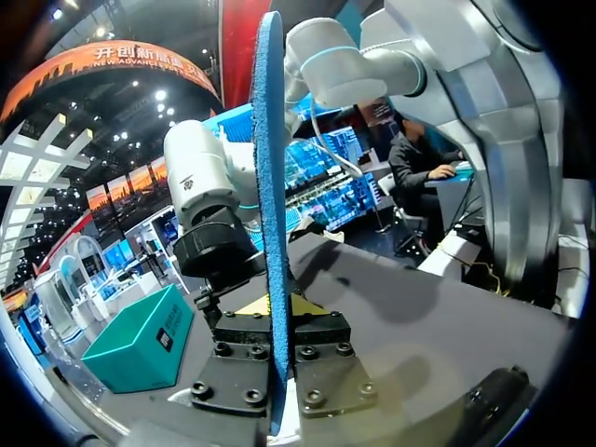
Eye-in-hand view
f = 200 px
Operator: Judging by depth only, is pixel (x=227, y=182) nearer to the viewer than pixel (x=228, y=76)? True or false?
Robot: True
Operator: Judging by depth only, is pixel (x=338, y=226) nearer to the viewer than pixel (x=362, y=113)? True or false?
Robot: True
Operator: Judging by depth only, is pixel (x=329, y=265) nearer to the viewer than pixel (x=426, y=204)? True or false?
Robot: True
